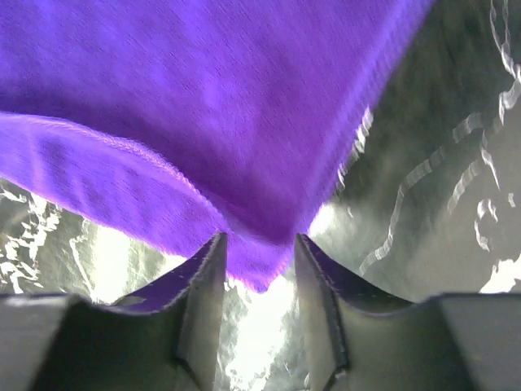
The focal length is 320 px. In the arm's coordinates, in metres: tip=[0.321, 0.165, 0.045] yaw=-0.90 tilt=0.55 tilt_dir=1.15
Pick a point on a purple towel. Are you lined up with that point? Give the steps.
Purple towel: at (177, 121)
Where the gripper would land: (275, 214)
Offset right in the picture ~ -0.053 m
Offset up in the picture ~ 0.048 m
Picture right, in the arm's axes = (cos(yaw), sin(yaw)) = (cos(-0.90), sin(-0.90)) = (0.622, -0.783)
Picture up, in the arm's axes = (-sin(yaw), cos(yaw)) = (0.783, 0.622)
Move = offset right * picture right + offset up * picture up = -0.053 * (0.622, -0.783) + 0.048 * (0.783, 0.622) = (0.005, 0.071) m
New position = tip + move = (0.321, 0.165) + (0.005, 0.071) = (0.326, 0.236) m
Length of the move = sqrt(0.005**2 + 0.071**2) = 0.071 m
Lined up (within 0.02 m)? 0.071 >= 0.02, so no
